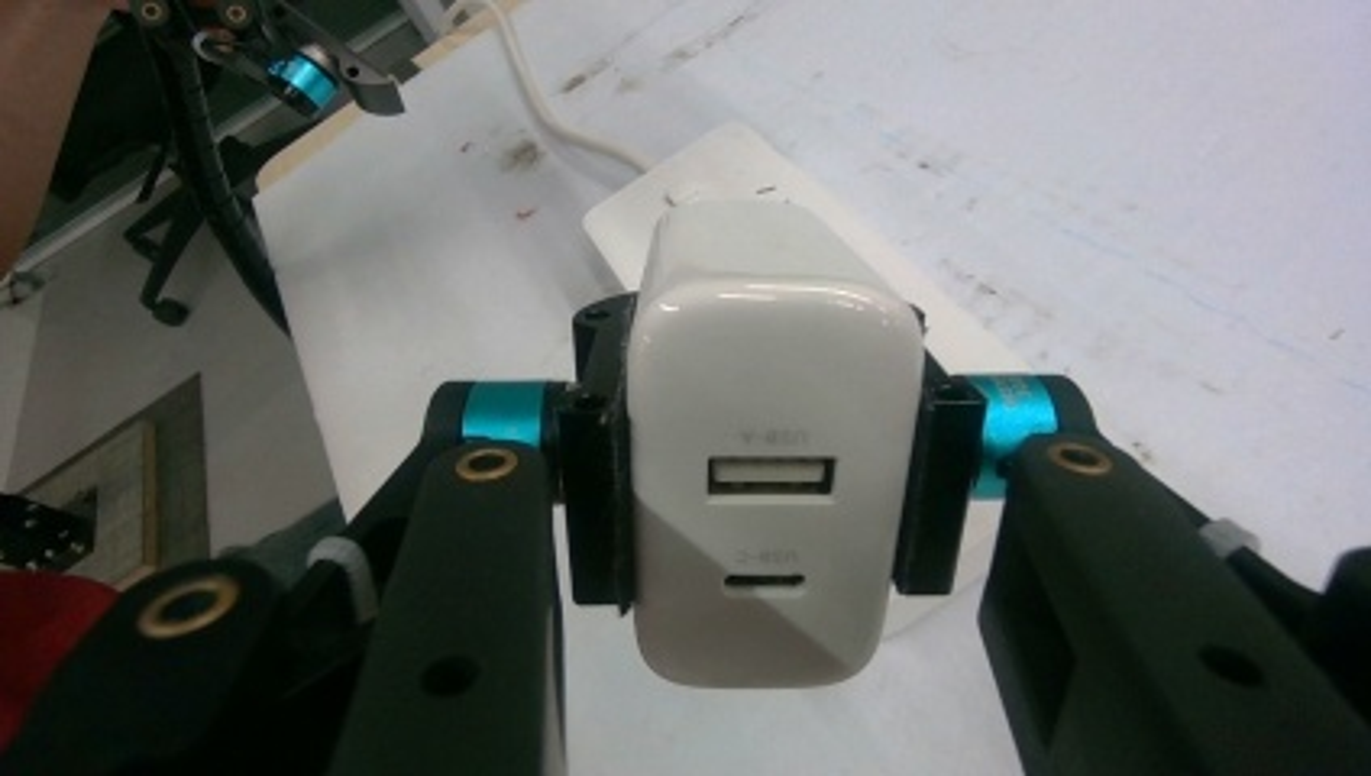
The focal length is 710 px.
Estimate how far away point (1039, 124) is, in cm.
29.5
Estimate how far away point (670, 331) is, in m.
0.077
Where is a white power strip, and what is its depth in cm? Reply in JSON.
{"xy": [725, 169], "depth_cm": 30.1}
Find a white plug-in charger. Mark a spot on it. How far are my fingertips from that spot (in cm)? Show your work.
Where the fingertips would meet: pixel (740, 428), depth ≈ 11.2 cm
White plug-in charger: pixel (774, 366), depth ≈ 7.9 cm
Ahead = object depth − fingertip depth = 7.9 − 11.2 = -3.3 cm
Right of the fingertips ≈ 0.1 cm
Down from the fingertips ≈ -0.9 cm
Total distance = √(ahead² + right² + down²) = √((-3.3)² + 0.1² + (-0.9)²) = 3.4 cm
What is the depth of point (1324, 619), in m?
0.061
